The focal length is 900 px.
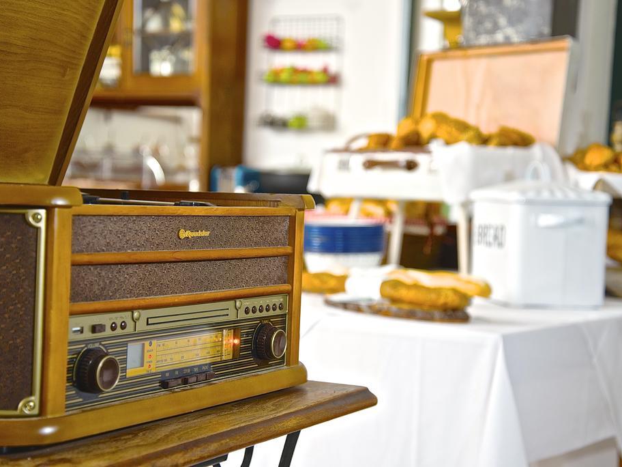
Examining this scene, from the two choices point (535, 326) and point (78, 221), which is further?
point (535, 326)

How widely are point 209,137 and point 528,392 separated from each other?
3263 millimetres

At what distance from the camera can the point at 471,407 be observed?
1542mm

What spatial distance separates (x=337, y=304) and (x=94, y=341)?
110 centimetres

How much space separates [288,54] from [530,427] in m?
3.41

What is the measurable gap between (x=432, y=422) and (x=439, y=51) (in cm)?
155

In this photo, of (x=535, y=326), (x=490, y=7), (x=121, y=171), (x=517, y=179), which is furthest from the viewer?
(x=121, y=171)

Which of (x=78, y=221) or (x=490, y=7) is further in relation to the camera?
(x=490, y=7)

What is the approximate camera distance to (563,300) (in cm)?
196

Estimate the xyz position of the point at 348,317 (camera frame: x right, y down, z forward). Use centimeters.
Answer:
(7, 16, 171)

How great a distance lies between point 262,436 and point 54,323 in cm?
23

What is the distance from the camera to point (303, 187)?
4.43 metres

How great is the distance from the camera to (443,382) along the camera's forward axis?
5.15 feet

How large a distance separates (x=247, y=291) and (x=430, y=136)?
151 centimetres

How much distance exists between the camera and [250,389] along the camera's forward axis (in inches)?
36.0

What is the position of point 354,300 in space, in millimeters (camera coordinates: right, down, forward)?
(88, 135, 1823)

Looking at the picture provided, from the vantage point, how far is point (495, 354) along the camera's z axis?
1.53m

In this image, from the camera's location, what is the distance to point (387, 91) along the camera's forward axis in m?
4.43

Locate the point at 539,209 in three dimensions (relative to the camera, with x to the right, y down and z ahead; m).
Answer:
(0.50, -0.05, 1.94)

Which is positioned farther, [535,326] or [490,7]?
[490,7]

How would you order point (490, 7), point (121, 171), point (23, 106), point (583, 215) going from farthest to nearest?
point (121, 171) → point (490, 7) → point (583, 215) → point (23, 106)

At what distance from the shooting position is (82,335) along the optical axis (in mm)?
750

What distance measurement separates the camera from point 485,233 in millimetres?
2056
